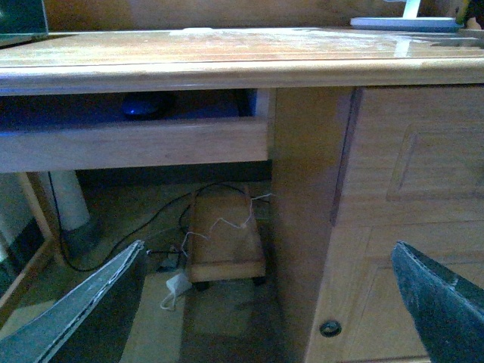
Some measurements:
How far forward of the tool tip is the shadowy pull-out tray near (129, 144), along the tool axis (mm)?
About 234 millimetres along the axis.

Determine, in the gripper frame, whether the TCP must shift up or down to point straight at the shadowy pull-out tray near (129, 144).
Move the gripper down.

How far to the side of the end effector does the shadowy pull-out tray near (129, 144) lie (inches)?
Roughly 5.2 inches left.

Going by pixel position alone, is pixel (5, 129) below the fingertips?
No.

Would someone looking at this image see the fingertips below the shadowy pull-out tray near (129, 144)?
Yes.

